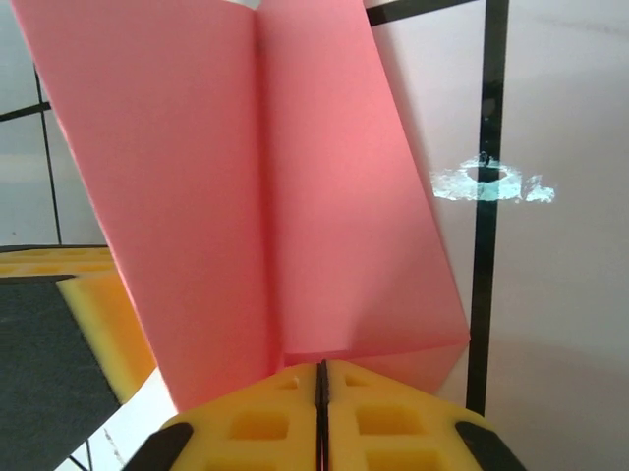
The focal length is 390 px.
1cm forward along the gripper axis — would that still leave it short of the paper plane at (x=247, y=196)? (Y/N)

Y

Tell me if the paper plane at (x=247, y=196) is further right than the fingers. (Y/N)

N

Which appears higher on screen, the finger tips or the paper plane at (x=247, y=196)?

the paper plane at (x=247, y=196)

